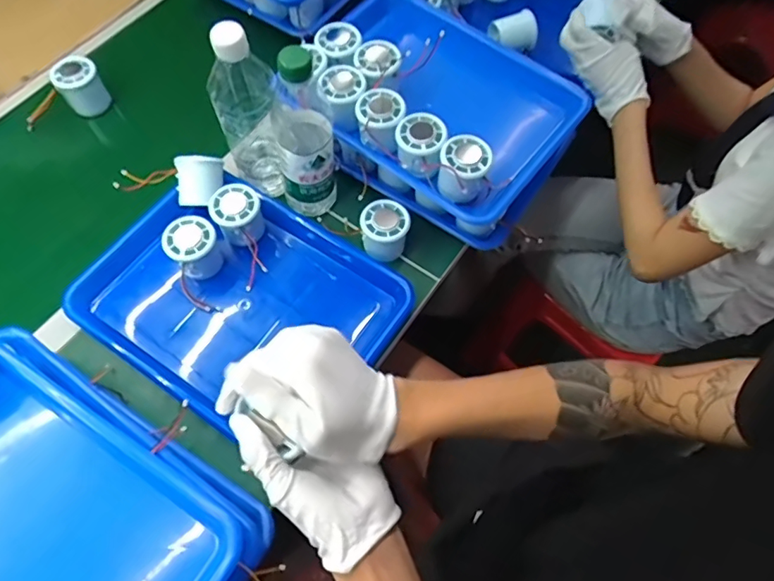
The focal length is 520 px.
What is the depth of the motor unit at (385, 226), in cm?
62.3
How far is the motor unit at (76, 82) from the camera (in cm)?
72.7
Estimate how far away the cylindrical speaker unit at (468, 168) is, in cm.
57.5
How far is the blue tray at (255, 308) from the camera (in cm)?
60.6
